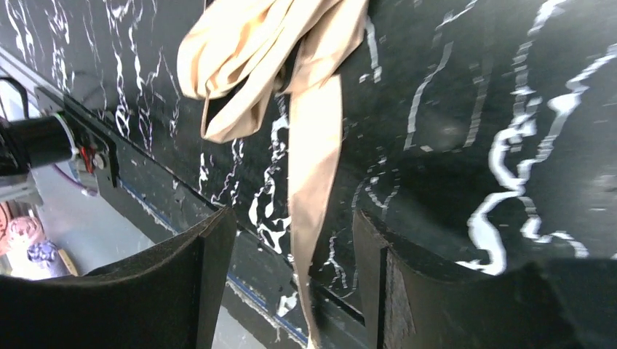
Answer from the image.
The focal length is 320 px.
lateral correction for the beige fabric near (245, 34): left
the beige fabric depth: 155 millimetres
